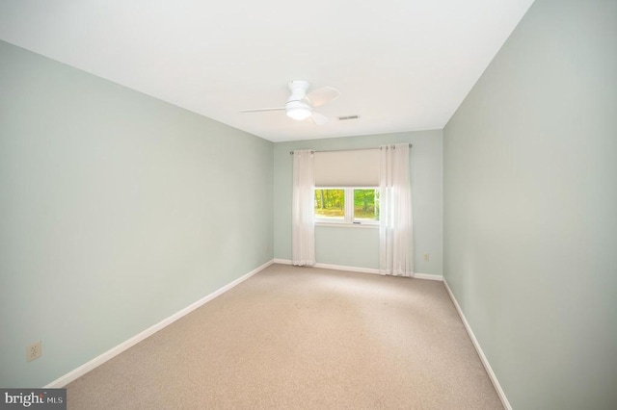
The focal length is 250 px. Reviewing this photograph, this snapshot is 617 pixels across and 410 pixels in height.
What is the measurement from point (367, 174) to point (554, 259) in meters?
3.27

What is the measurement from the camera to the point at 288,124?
11.8 ft

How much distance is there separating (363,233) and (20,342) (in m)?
4.09

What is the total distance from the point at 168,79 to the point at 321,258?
366 centimetres

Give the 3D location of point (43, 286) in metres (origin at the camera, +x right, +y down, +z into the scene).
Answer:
(-1.93, 0.60, 1.80)

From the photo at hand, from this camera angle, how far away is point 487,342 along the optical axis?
6.67 feet

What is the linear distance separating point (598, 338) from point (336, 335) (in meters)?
2.00

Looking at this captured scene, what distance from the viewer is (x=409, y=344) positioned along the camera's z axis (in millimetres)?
2398

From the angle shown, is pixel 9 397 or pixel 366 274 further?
pixel 366 274

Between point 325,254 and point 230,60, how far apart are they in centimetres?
363

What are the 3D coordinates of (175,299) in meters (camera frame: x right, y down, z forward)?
(-1.54, 1.11, 2.87)

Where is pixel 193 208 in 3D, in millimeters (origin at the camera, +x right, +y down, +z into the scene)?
(-1457, 43, 3115)

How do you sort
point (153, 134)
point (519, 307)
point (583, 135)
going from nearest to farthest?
point (583, 135)
point (519, 307)
point (153, 134)

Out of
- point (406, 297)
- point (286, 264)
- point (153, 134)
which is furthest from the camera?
point (286, 264)

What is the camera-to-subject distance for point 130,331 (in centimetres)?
239

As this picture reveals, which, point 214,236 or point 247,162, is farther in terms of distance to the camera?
point 247,162

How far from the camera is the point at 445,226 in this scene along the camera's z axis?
12.4 ft

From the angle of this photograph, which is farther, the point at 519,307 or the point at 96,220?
the point at 96,220

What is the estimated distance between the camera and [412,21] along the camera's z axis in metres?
1.42

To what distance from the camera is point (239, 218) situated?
3.99 metres

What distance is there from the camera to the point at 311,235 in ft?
15.3

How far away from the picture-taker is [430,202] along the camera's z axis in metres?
4.06

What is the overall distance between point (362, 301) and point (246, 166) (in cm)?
274
